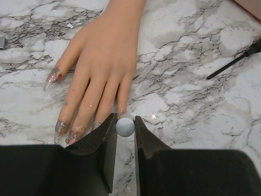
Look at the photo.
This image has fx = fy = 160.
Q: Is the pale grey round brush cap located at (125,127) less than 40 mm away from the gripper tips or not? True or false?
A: true
